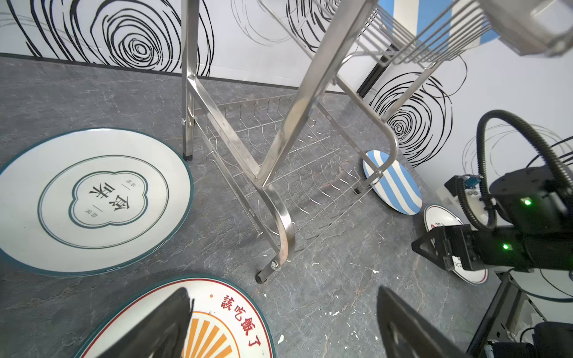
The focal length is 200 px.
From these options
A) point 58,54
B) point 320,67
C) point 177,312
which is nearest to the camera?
point 177,312

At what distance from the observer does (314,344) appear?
282 mm

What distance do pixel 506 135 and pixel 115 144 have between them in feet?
2.91

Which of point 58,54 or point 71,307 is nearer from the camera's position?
point 71,307

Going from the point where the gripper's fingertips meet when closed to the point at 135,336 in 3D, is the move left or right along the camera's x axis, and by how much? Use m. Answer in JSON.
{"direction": "left", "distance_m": 0.047}

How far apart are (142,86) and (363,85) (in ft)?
2.54

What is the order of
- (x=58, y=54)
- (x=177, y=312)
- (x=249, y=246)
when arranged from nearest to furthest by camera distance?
(x=177, y=312)
(x=249, y=246)
(x=58, y=54)

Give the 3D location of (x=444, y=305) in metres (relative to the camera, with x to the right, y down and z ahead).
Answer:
(0.332, 0.240, 0.416)

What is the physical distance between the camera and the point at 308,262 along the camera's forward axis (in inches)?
13.48

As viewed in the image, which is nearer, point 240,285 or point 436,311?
point 240,285

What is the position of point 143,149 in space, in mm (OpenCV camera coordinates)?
(-221, -48, 314)

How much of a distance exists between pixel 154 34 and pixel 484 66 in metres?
0.84

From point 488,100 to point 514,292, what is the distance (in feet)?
1.61

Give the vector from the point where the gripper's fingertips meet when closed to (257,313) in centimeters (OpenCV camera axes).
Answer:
(-3.3, 10.6, 16.1)

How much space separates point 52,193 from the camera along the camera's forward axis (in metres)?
0.24

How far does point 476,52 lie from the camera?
0.56 metres

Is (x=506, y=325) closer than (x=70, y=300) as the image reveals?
No

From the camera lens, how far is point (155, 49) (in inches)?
17.24

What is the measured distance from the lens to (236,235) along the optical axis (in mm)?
318

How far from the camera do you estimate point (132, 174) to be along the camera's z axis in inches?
11.61

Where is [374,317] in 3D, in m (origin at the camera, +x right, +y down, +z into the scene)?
(0.152, 0.215, 0.338)

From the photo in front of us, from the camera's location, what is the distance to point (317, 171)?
47.3cm

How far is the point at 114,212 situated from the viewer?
26.2cm

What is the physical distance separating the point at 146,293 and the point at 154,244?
0.05 meters

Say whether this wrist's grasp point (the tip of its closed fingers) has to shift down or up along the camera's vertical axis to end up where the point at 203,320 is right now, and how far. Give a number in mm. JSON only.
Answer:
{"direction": "down", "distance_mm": 106}

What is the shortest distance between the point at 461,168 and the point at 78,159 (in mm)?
911

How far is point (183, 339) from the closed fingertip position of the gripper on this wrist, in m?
0.05
